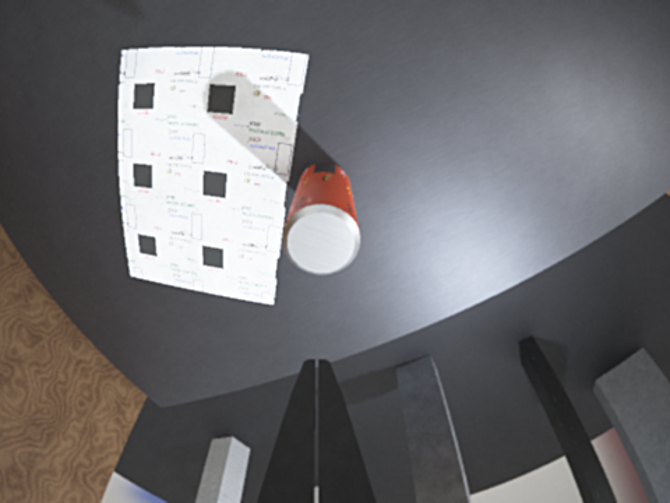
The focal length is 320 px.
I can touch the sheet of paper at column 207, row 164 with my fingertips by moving 5in left, 1in up and 10in forward.
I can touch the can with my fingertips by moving 0in right, 0in up and 4in forward.
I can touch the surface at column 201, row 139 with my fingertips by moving 5in left, 2in up and 10in forward.
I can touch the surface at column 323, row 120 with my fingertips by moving 0in right, 2in up and 10in forward.
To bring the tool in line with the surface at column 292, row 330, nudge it left.
